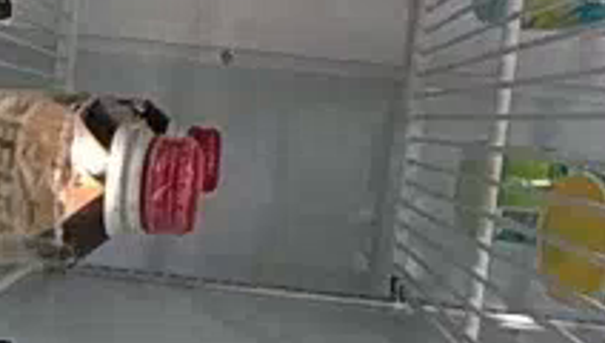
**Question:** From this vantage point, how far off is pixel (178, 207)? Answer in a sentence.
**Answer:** The z-distance from the camera to pixel (178, 207) is 23.1 cm.

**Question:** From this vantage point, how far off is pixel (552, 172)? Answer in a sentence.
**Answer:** The z-distance from the camera to pixel (552, 172) is 35.6 cm.

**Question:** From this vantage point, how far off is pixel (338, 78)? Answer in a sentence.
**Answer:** The z-distance from the camera to pixel (338, 78) is 51.3 cm.

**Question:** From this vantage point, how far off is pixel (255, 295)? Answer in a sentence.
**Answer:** The z-distance from the camera to pixel (255, 295) is 47.8 cm.

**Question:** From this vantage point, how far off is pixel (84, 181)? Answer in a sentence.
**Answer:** The z-distance from the camera to pixel (84, 181) is 21.4 cm.

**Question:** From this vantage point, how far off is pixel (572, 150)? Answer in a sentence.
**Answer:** The z-distance from the camera to pixel (572, 150) is 54.8 cm.

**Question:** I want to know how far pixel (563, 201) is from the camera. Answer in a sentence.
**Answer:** The camera sees pixel (563, 201) at a depth of 25.7 cm.

